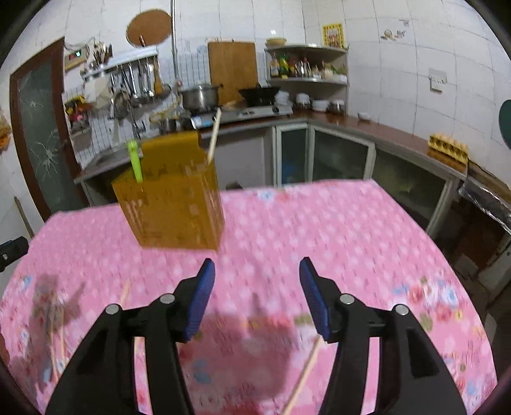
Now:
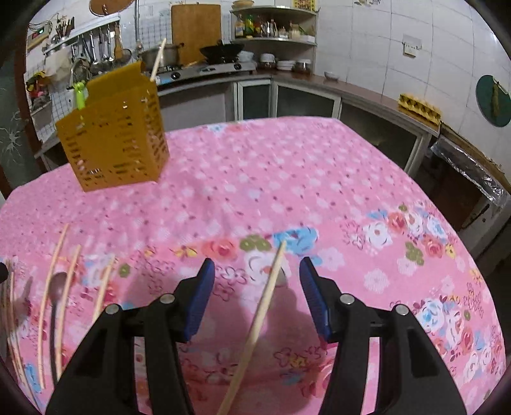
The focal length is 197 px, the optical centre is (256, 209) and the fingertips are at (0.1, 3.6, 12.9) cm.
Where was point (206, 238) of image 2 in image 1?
[268, 314]
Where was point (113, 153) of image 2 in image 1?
[175, 224]
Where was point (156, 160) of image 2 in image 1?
[216, 233]
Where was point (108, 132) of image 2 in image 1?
[170, 207]
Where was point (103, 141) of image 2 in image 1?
[165, 213]
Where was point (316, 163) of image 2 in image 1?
[355, 240]
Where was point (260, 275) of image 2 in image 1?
[307, 344]
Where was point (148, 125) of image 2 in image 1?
[210, 204]
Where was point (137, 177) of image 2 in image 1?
[197, 245]
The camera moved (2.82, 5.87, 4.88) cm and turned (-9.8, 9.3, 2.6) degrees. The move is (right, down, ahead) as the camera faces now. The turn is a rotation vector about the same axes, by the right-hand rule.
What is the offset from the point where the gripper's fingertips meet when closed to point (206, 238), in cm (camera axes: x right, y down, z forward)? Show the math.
Match in image 1: (268, 314)
Lens distortion: too large to triangulate
Depth ≈ 17.4 cm
Right of the camera = (x - centre x) · depth / focal length = (206 - 256) · 17.4 / 197 = -4.4 cm
Down from the camera = (y - centre y) · depth / focal length = (238 - 209) · 17.4 / 197 = 2.6 cm
From the fingertips = (right, down, depth) - fingertips = (-4.4, 2.6, 17.4) - (0.1, 3.6, 12.9) = (-4.5, -1.0, 4.5) cm
If I closed now, would that point be between the fingertips? no
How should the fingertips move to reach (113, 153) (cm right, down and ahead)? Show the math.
Match in image 1: (175, 224)
Lens distortion: too large to triangulate
Depth ≈ 20.0 cm
Right of the camera ≈ -18.7 cm
Down from the camera ≈ -7.4 cm
From the fingertips = (right, down, depth) - fingertips = (-18.7, -7.4, 20.0) - (0.1, 3.6, 12.9) = (-18.8, -11.0, 7.1) cm
If I closed now, would that point be between the fingertips? no
